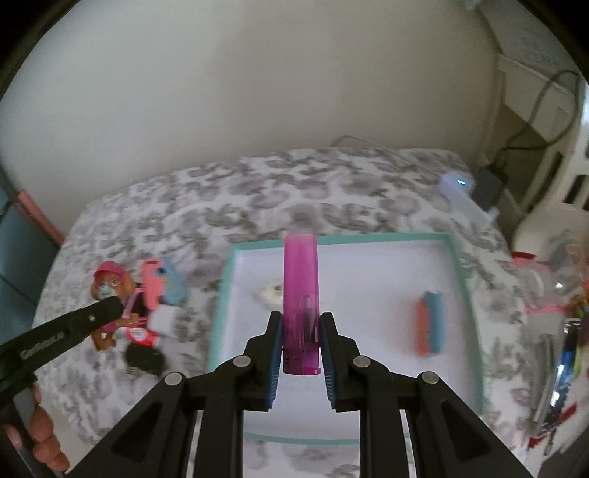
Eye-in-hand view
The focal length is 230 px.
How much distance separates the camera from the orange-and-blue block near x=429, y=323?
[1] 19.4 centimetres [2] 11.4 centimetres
1
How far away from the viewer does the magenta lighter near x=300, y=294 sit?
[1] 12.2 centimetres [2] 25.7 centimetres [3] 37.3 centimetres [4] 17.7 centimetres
1
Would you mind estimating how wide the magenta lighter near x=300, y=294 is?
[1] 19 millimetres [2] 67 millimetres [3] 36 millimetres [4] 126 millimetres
1
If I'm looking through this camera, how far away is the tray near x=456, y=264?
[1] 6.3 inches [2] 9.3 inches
2
